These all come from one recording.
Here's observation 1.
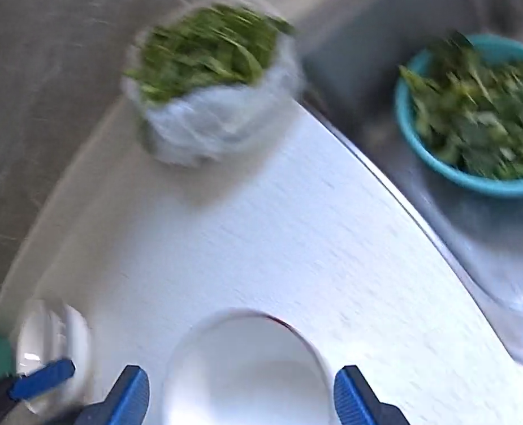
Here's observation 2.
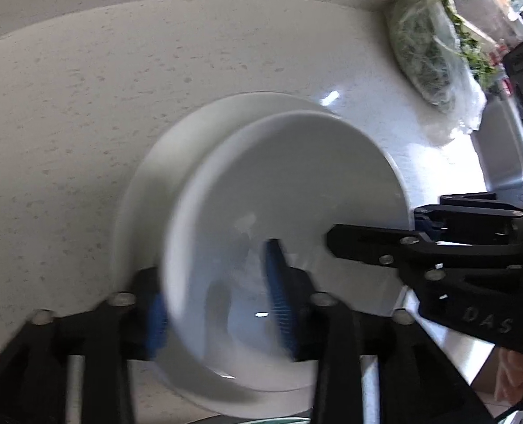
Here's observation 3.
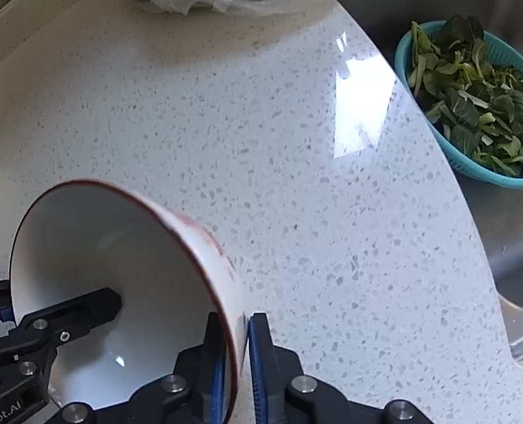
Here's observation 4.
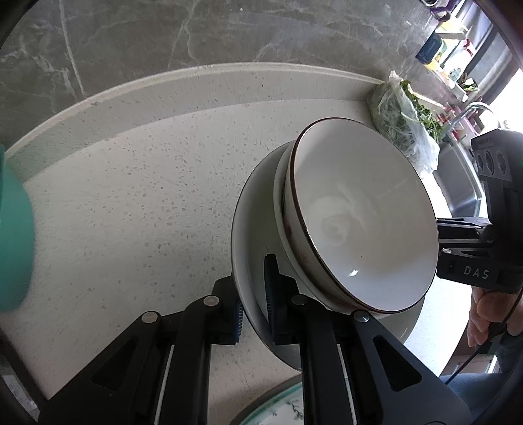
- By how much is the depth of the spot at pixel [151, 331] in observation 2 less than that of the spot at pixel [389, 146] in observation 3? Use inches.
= 3.6
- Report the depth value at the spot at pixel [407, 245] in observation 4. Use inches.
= 5.4
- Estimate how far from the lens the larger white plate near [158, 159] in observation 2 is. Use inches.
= 4.3
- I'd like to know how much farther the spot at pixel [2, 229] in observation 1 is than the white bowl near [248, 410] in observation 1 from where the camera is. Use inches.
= 10.5
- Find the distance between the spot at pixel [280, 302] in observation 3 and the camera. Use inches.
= 6.1
